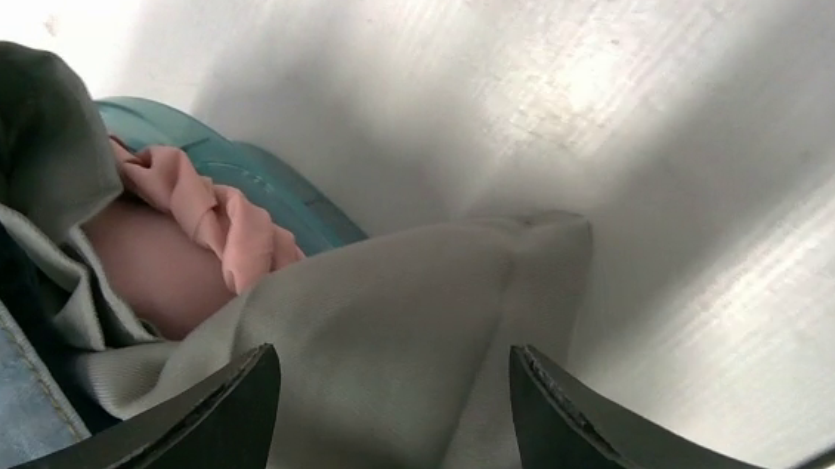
> Quick question: the pink cloth located at <179, 253> or the grey garment located at <393, 330>, which is closer to the gripper's fingertips?
1. the grey garment 2. the pink cloth
1
> Relative to the grey garment located at <393, 330>, is the teal basket located at <144, 123> up or down in the image?
1. down 2. up
2
> Looking at the picture, would you say the teal basket located at <144, 123> is left or right of the grey garment located at <393, 330>?
1. left 2. right
1
